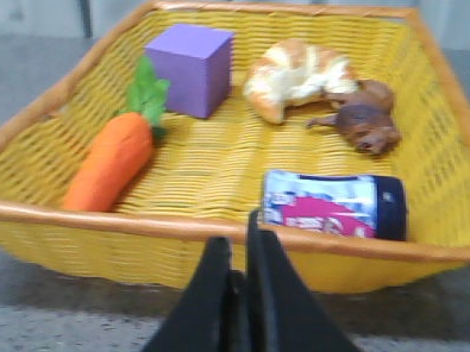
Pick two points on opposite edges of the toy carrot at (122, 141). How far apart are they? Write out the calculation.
Physical size ≈ 3.9 cm
Edge pixels: (102, 130), (149, 157)
Size in pixels = sqrt((149 - 102)^2 + (157 - 130)^2) = 54 px
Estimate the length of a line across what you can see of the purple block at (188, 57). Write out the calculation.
Physical size ≈ 8.5 cm
Edge pixels: (185, 114), (190, 24)
Size in pixels = sqrt((190 - 185)^2 + (114 - 24)^2) = 90 px
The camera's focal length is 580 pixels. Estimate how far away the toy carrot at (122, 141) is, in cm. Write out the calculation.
Depth = focal length * physical size / size in pixels = 580 * 3.9 / 54 = 41.9 cm
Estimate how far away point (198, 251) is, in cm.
28.2
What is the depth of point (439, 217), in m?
0.33
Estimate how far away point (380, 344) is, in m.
0.29
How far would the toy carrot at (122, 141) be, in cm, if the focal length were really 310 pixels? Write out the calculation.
Depth = focal length * physical size / size in pixels = 310 * 3.9 / 54 = 22.4 cm
